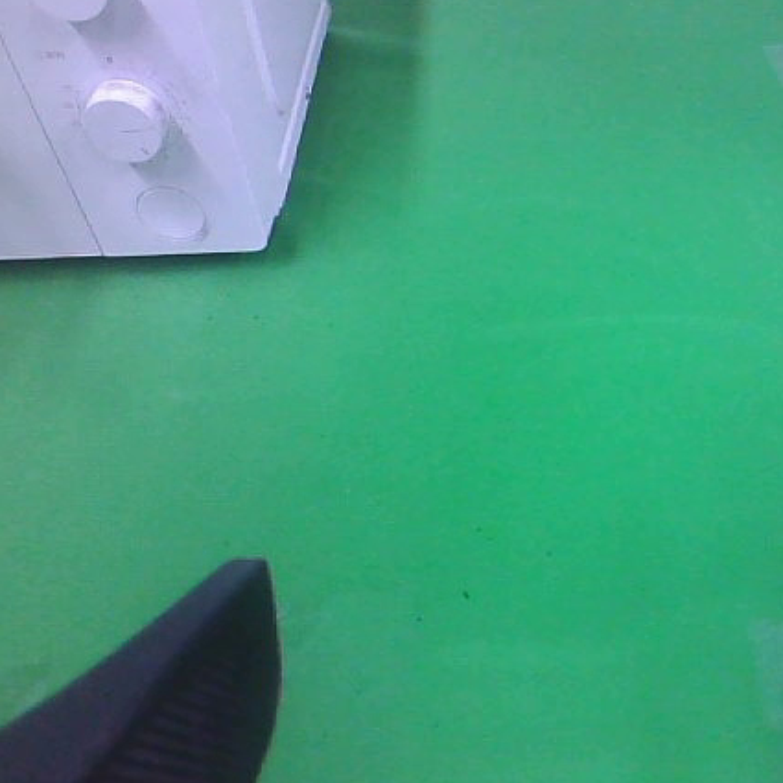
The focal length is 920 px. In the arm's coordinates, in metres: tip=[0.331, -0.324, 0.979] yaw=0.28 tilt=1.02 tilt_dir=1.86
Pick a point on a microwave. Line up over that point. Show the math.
Microwave: at (48, 146)
Going straight down, the gripper lands: below the image
Offset right in the image ≈ -0.238 m
Offset up in the image ≈ 0.330 m
Image right, in the arm's axes = (cos(yaw), sin(yaw)) = (cos(0.28), sin(0.28)) = (0.961, 0.276)
Image up, in the arm's axes = (-sin(yaw), cos(yaw)) = (-0.276, 0.961)
Move = offset right · image right + offset up · image up = -0.238 · (0.961, 0.276) + 0.330 · (-0.276, 0.961) = (-0.320, 0.251) m
Target = tip + move = (0.331, -0.324) + (-0.320, 0.251) = (0.011, -0.073) m
Length of the move = √((-0.320)² + 0.251²) = 0.407 m
Lined up already (within 0.02 m)? 0.407 ≥ 0.02, so no
